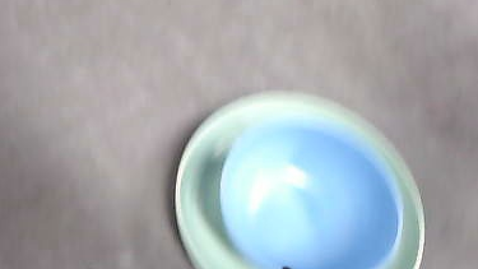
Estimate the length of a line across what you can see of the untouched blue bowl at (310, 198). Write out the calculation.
Actual size ≈ 13.7 cm
Edges: (221, 188), (401, 215)
Size in pixels = √((401 - 221)² + (215 - 188)²) = 182 px
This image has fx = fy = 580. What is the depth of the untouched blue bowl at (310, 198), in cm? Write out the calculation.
Depth = focal length × actual size / size in pixels = 580 × 13.7 / 182 = 43.7 cm
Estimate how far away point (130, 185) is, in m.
0.468
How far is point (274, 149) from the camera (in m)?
0.484
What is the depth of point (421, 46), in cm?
59.8
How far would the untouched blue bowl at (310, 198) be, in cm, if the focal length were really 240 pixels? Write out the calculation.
Depth = focal length × actual size / size in pixels = 240 × 13.7 / 182 = 18.1 cm
